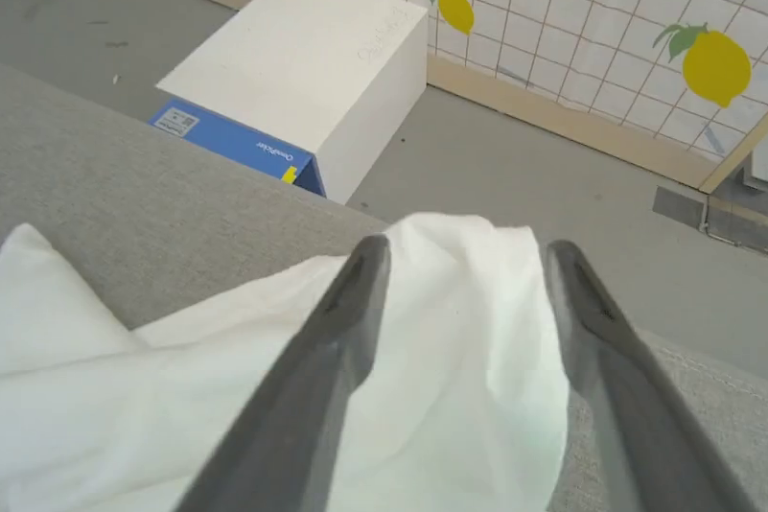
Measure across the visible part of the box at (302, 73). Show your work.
Actual size: about 27.7 cm
Edge pixels: (210, 37), (406, 114)
Size in the image = sqrt((406 - 210)^2 + (114 - 37)^2) = 211 px
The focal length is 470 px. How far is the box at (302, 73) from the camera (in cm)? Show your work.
Distance = focal length * actual size / size in the image = 470 * 27.7 / 211 = 61.7 cm
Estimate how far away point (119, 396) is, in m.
0.155
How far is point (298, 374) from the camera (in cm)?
7.3
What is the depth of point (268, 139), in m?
0.521
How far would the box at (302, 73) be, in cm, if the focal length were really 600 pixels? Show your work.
Distance = focal length * actual size / size in the image = 600 * 27.7 / 211 = 78.8 cm
